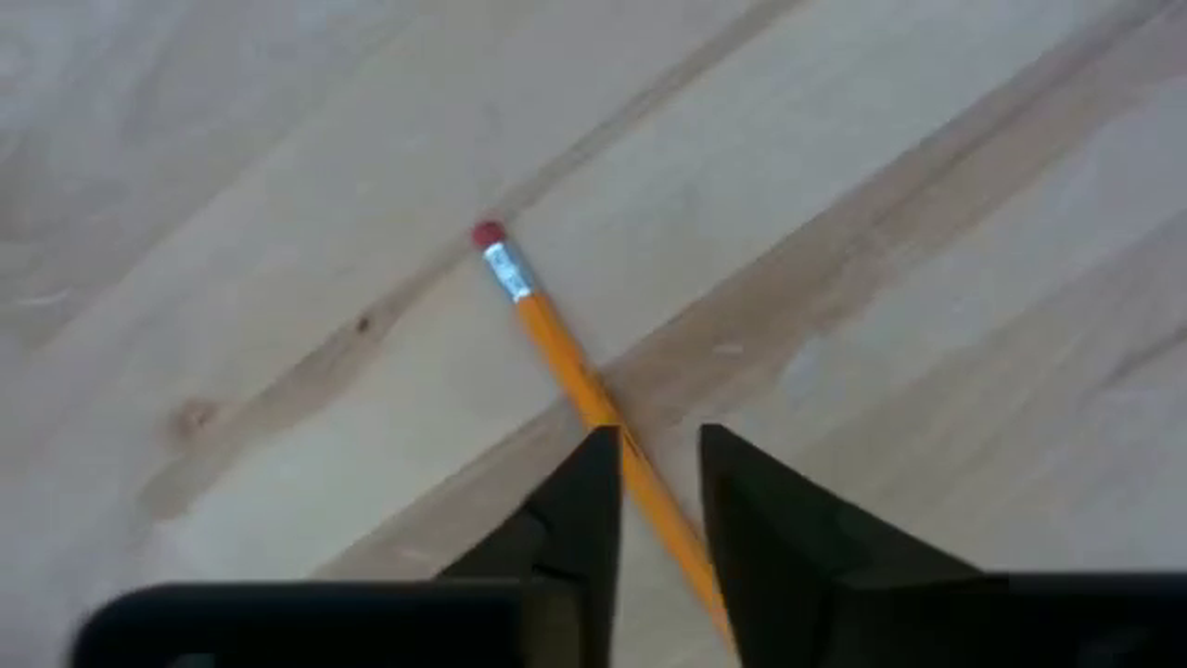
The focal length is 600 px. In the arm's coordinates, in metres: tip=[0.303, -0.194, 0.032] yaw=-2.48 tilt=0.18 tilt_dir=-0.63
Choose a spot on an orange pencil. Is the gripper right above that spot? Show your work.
Orange pencil: at (559, 346)
Spot straight below the gripper: (648, 390)
Gap right in the picture ≈ -0.022 m
Gap up in the picture ≈ 0.011 m
Picture right, in the arm's axes = (cos(yaw), sin(yaw)) = (cos(-2.48), sin(-2.48)) = (-0.789, -0.614)
Picture up, in the arm's axes = (-sin(yaw), cos(yaw)) = (0.614, -0.789)
Move = gap right × picture right + gap up × picture up = -0.022 × (-0.789, -0.614) + 0.011 × (0.614, -0.789) = (0.024, 0.005) m
Target = tip + move = (0.303, -0.194) + (0.024, 0.005) = (0.327, -0.189) m
Distance to move = √(0.024² + 0.005²) = 0.025 m
Lined up (within 0.02 m)? 0.025 ≥ 0.02, so no
